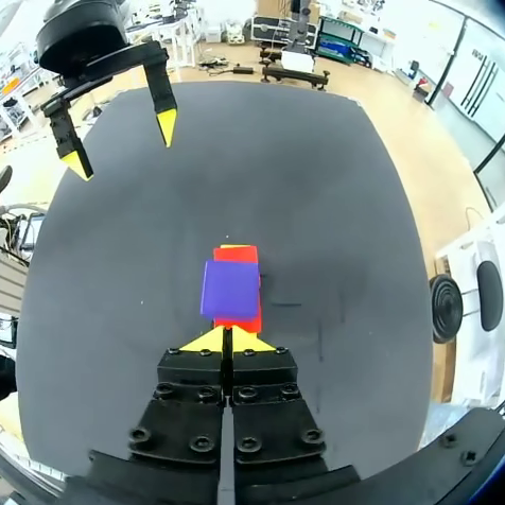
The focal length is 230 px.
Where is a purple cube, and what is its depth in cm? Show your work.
Position in the image: (230, 281)
Edge pixels: (203, 290), (258, 290)
Size in pixels = 258 - 203 = 55 px
Real size ≈ 3.4 cm
Distance from the camera = focal length × real size / size in pixels = 230 × 3.4 / 55 = 14.2 cm
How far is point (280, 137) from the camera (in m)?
0.371
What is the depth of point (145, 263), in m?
0.275
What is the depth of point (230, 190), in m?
0.321
